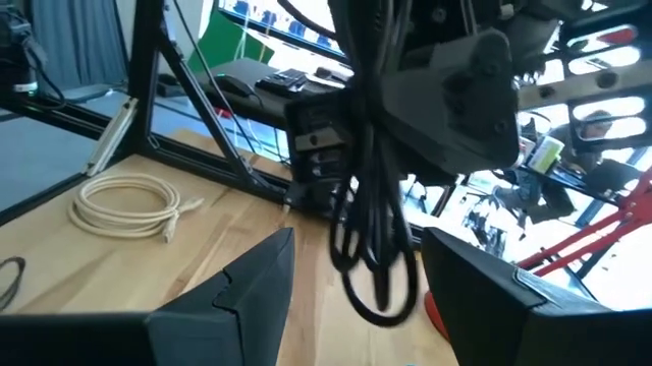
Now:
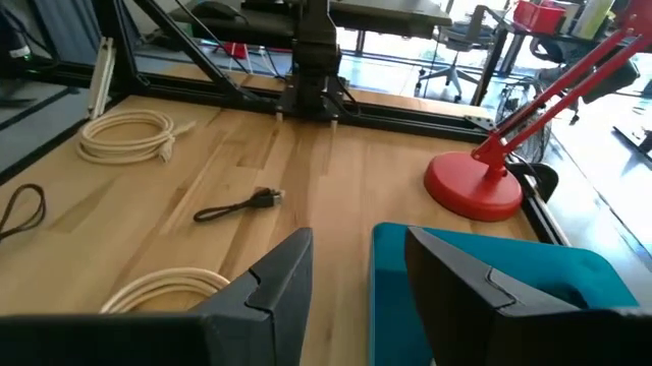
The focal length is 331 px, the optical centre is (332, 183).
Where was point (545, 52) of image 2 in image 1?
[502, 173]
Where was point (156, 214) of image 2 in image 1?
[151, 309]
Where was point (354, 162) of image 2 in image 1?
[358, 273]
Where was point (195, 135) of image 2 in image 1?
[199, 215]
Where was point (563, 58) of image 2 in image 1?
[517, 181]
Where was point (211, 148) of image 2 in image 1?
[216, 234]
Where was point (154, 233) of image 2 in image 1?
hidden
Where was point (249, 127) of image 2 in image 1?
[255, 215]
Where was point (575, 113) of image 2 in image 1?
[523, 231]
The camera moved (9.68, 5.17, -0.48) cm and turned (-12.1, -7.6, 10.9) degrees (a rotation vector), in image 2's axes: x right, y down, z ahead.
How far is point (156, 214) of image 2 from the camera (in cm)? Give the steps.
Same point in image 1: (151, 309)
Lens distortion: small
With the camera's turn undone = (151, 309) rotated by (12.1, 7.6, -10.9) degrees = (231, 254)
Parallax in x = 231 - 156 = 75 px
Pixels from centre = 231 - 332 = -101 px
Depth = (focal length × move right - pixels from centre × move ahead) / parallax = (331 × 9.68 - (-101) × (-0.48)) / 75 = (3204.08 - 48.48) / 75 = 3155.6 / 75 = 42.1 cm
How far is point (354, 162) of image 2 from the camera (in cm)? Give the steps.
Same point in image 1: (358, 273)
Lens distortion: small
With the camera's turn undone = (358, 273) rotated by (12.1, 7.6, -10.9) degrees = (411, 192)
Parallax in x = 411 - 354 = 57 px
Pixels from centre = 411 - 332 = 79 px
Depth = (focal length × move right - pixels from centre × move ahead) / parallax = (331 × 9.68 - 79 × (-0.48)) / 57 = (3204.08 - (-37.92)) / 57 = 3242 / 57 = 56.9 cm
